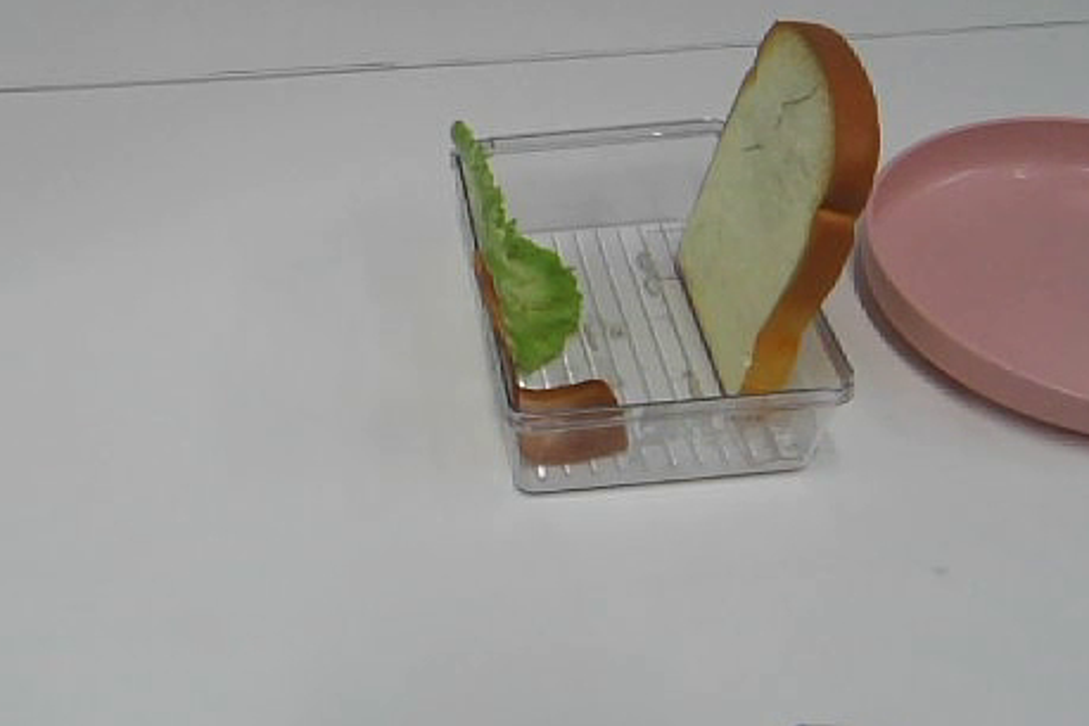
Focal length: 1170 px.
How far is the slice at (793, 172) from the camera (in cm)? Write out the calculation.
True span ~ 13.8 cm
Opposite edges: (717, 370), (844, 40)
Span in the image = sqrt((844 - 717)**2 + (370 - 40)**2) = 354 px
Distance from the camera = focal length * true span / span in the image = 1170 * 13.8 / 354 = 45.6 cm
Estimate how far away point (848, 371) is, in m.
0.446
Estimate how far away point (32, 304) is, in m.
0.561
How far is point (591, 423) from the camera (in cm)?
44.4
